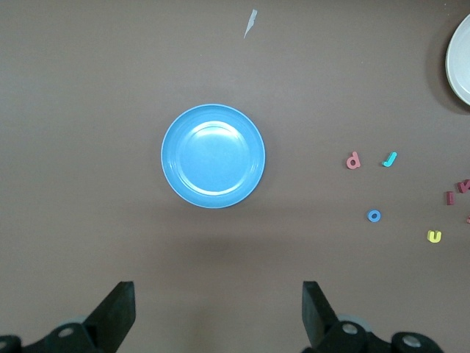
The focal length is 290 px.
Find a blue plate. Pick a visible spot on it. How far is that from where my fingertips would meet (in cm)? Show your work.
Where the fingertips would meet: at (219, 287), depth: about 16.4 cm
Blue plate: at (213, 146), depth: about 55.3 cm
Ahead = object depth - fingertip depth = 55.3 - 16.4 = 38.9 cm
Right of the fingertips: about -3.6 cm
Down from the fingertips: about -12.6 cm
Distance = sqrt(ahead^2 + right^2 + down^2) = sqrt(38.9^2 + (-3.6)^2 + (-12.6)^2) = 41.0 cm
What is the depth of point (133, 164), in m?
0.56
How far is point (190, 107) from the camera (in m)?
0.55
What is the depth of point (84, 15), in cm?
52.7
